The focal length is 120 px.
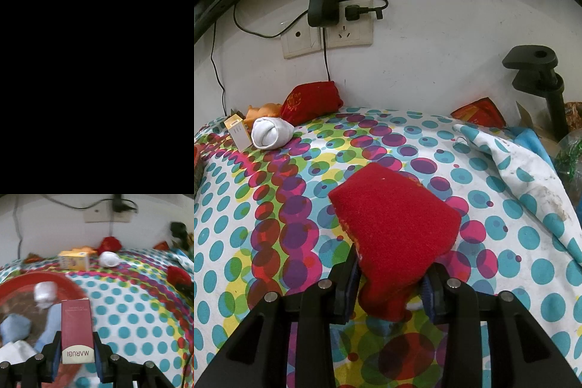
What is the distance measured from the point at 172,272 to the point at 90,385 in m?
0.329

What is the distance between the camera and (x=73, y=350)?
8.5 cm

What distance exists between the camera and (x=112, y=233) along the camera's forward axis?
41.1 centimetres

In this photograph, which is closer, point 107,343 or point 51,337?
point 51,337

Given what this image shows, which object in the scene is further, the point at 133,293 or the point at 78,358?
the point at 133,293

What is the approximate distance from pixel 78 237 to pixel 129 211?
22.1 cm

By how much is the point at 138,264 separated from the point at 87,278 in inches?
7.27

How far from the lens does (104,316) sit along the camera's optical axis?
0.749 ft

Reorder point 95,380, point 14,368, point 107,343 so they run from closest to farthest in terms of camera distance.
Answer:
point 14,368
point 95,380
point 107,343

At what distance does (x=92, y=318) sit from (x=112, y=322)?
39 millimetres

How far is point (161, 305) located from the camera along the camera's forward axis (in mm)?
249

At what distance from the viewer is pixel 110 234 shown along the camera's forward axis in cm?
41.2

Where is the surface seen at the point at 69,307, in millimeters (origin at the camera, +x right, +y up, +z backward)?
(-25, -15, -105)

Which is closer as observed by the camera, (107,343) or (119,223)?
(107,343)

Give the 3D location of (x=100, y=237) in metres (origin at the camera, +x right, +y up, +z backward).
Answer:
(0.018, 0.202, -0.416)

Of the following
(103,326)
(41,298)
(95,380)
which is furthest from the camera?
(41,298)

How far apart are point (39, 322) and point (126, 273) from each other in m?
0.263

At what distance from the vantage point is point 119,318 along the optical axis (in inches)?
8.84

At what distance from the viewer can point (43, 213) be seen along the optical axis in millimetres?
309

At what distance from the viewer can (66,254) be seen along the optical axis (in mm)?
323

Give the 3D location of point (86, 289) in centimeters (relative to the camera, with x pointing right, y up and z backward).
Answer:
(-2.4, 0.3, -28.4)

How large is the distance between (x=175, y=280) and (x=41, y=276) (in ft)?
1.223

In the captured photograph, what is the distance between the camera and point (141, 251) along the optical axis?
1.451ft
